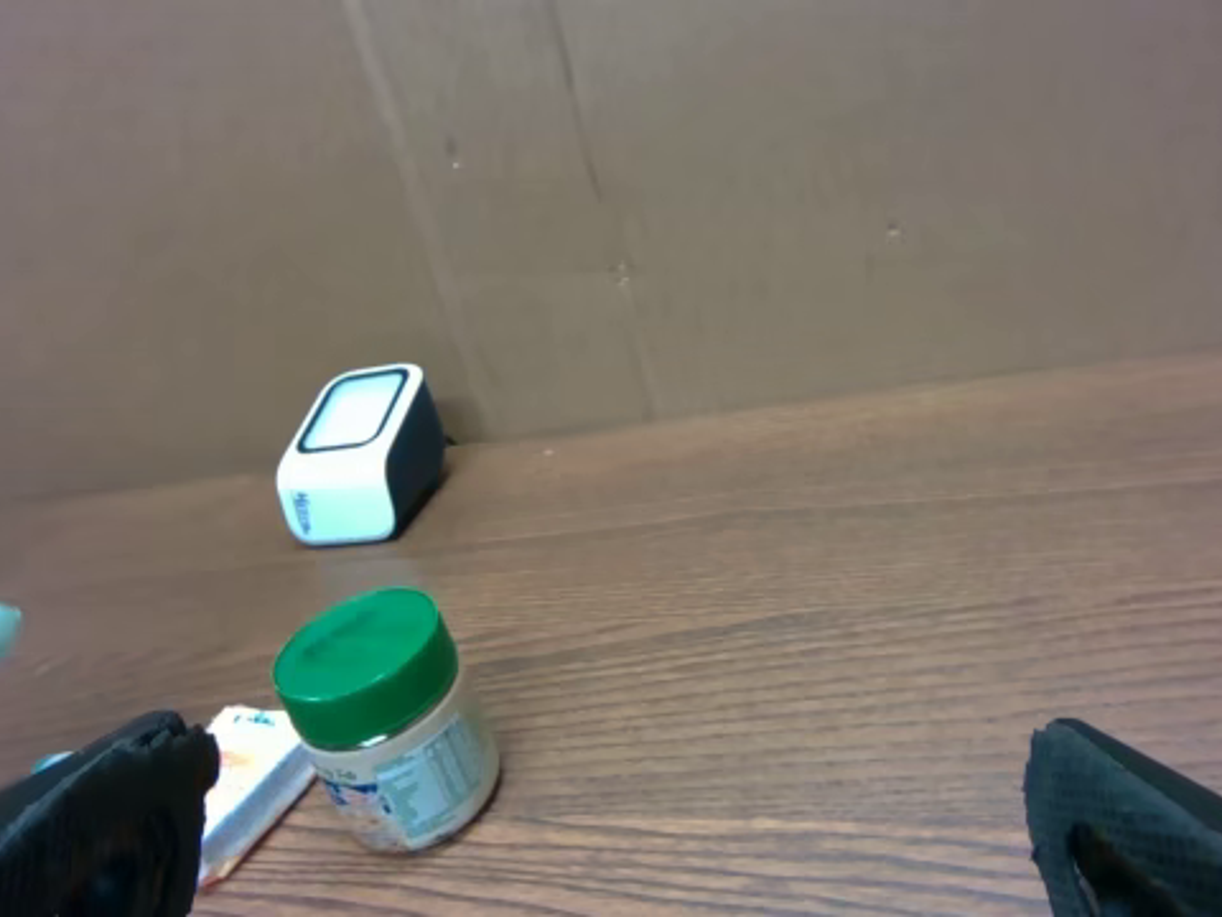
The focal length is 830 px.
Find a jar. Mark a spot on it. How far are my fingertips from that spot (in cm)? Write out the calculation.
Where the fingertips would meet: pixel (632, 758), depth ≈ 9.5 cm
Jar: pixel (372, 686), depth ≈ 29.1 cm
Ahead = object depth - fingertip depth = 29.1 - 9.5 = 19.6 cm
Right of the fingertips ≈ -9.2 cm
Down from the fingertips ≈ 4.7 cm
Straight-line distance = sqrt(ahead^2 + right^2 + down^2) = sqrt(19.6^2 + (-9.2)^2 + 4.7^2) = 22.2 cm
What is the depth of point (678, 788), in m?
0.323
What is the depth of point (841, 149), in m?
0.543
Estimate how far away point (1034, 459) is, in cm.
47.7
